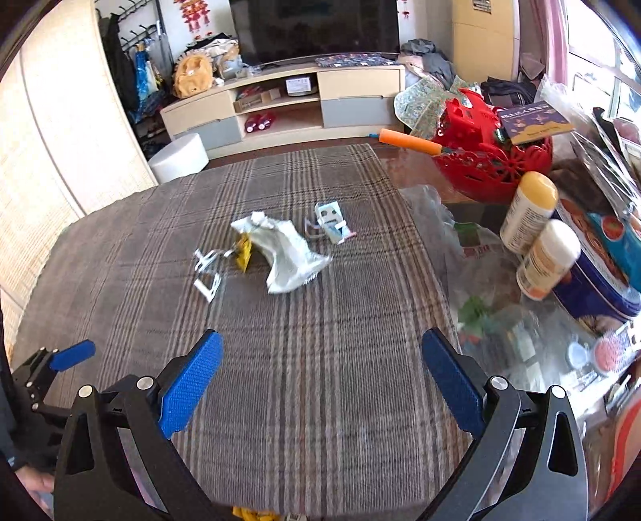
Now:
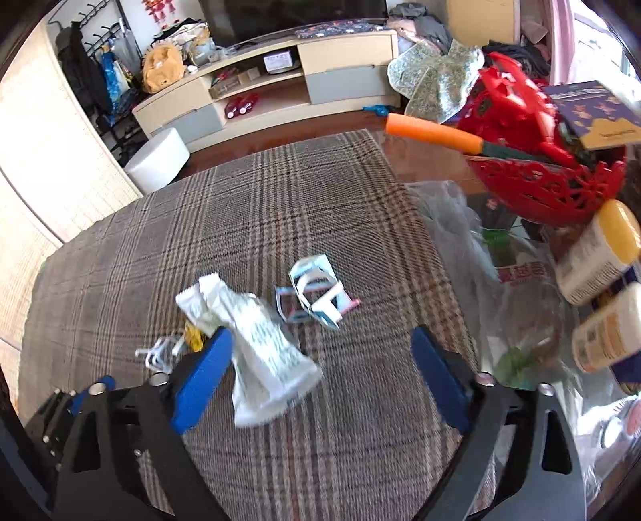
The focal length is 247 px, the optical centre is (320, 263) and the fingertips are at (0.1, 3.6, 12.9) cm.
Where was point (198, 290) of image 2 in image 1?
[248, 219]
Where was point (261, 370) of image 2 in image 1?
[293, 253]
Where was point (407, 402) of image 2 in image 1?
[387, 289]
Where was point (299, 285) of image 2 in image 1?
[320, 216]
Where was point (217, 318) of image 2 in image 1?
[264, 231]
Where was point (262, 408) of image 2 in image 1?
[289, 284]
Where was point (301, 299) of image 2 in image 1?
[320, 224]
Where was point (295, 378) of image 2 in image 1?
[314, 261]
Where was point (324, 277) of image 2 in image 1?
[335, 218]
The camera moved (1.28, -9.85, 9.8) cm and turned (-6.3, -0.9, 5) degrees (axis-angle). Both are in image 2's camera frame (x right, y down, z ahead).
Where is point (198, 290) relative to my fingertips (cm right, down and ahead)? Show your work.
Same point in image 1: (248, 219)
Lens distortion: small
With the camera's turn undone = (248, 219) rotated by (6.3, 0.9, -5) degrees = (246, 197)
Disparity in y = 197 - 290 = -93 px
Pixels from centre = 197 - 263 = -66 px
Depth = (focal length · move down - pixels from centre · move ahead) / disparity = (247 · (-9.85) - (-66) · 9.8) / (-93) = (-2432.95 - (-646.8)) / (-93) = -1786.15 / (-93) = 19.2 cm
Right of the camera ≈ -10.5 cm
Down from the camera ≈ 2.3 cm
From the fingertips = (right, down, depth) - fingertips = (-10.5, 2.3, 19.2) - (0.1, 3.6, 12.9) = (-10.6, -1.3, 6.3) cm
Would closing now pinch that exact spot? no
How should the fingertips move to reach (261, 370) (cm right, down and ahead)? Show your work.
Same point in image 1: (293, 253)
Lens distortion: small
With the camera's turn undone = (293, 253) rotated by (6.3, 0.9, -5) degrees = (295, 228)
Disparity in y = 228 - 370 = -142 px
Pixels from centre = 228 - 263 = -35 px
Depth = (focal length · move down - pixels from centre · move ahead) / disparity = (247 · (-9.85) - (-35) · 9.8) / (-142) = (-2432.95 - (-343)) / (-142) = -2089.95 / (-142) = 14.7 cm
Right of the camera ≈ -3.8 cm
Down from the camera ≈ 6.9 cm
From the fingertips = (right, down, depth) - fingertips = (-3.8, 6.9, 14.7) - (0.1, 3.6, 12.9) = (-3.9, 3.3, 1.8) cm
Would closing now pinch that exact spot? no
